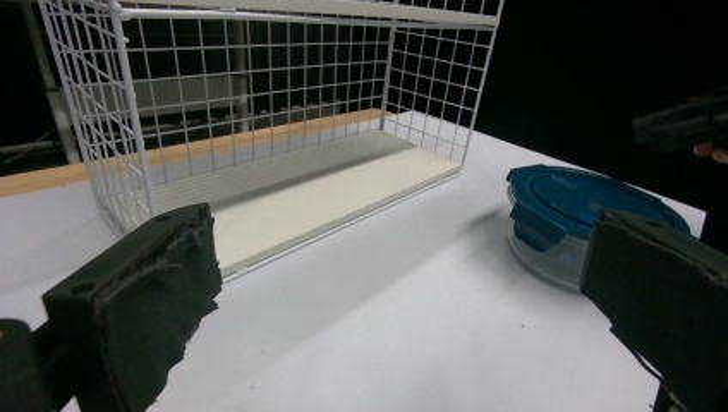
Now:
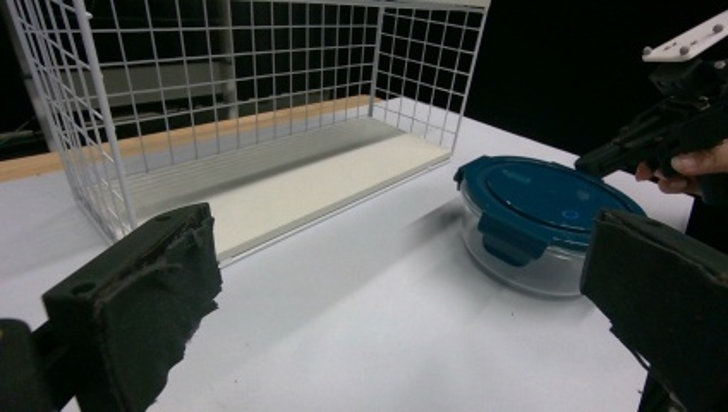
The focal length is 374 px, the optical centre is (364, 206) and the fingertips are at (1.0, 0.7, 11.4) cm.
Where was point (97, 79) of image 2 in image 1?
[129, 96]
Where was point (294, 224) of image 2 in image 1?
[309, 234]
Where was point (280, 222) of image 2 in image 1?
[295, 232]
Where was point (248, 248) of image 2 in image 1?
[262, 258]
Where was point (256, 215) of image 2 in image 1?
[271, 226]
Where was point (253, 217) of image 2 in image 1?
[268, 227]
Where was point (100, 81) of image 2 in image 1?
[132, 97]
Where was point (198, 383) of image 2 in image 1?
[216, 388]
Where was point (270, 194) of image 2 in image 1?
[284, 206]
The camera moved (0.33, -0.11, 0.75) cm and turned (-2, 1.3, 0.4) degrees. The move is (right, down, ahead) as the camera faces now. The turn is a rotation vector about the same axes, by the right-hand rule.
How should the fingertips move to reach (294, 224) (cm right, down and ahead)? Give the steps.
In image 1: (309, 234)
Lens distortion: small
Corrected for the turn = (309, 234) rotated by (2, -1.3, -0.4) degrees = (301, 221)
Parallax in x = 301 - 294 = 7 px, too small to triangulate
Estimated depth ~ 33.4 cm
Right of the camera = (x - centre x) * depth / focal length = (294 - 364) * 33.4 / 374 = -6.3 cm
Down from the camera = (y - centre y) * depth / focal length = (224 - 206) * 33.4 / 374 = 1.6 cm
From the fingertips = (right, down, depth) - fingertips = (-6.3, 1.6, 33.4) - (1.0, 0.7, 11.4) = (-7.3, 0.9, 22.0) cm
Would closing now pinch that exact spot? no
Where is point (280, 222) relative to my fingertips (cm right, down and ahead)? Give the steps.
In image 1: (295, 232)
Lens distortion: small
Corrected for the turn = (295, 232) rotated by (2, -1.3, -0.4) degrees = (286, 220)
Parallax in x = 286 - 280 = 6 px, too small to triangulate
Estimated depth ~ 32.7 cm
Right of the camera = (x - centre x) * depth / focal length = (280 - 364) * 32.7 / 374 = -7.3 cm
Down from the camera = (y - centre y) * depth / focal length = (222 - 206) * 32.7 / 374 = 1.4 cm
From the fingertips = (right, down, depth) - fingertips = (-7.3, 1.4, 32.7) - (1.0, 0.7, 11.4) = (-8.3, 0.7, 21.3) cm
Would closing now pinch that exact spot? no
